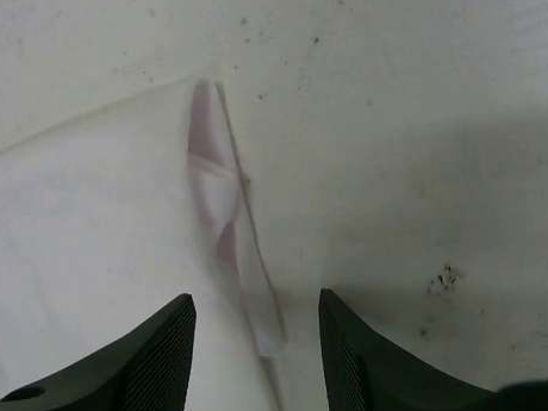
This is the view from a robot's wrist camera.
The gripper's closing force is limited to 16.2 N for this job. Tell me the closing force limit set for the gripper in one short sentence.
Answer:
The gripper's closing force is limited to 16.2 N.
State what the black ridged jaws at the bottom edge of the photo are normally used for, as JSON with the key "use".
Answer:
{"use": "gripping and holding objects"}
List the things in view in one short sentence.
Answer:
A thin white sheet of material with a folded pinkish edge lies on a pale, speckled surface, with two black gripper jaws in front.
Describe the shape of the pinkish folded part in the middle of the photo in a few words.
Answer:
Long, narrow strip
Is the spot seen at (67,237) less than 0.15 metres out from the lens? Write 1 for yes and 0 for no.
Answer:
0
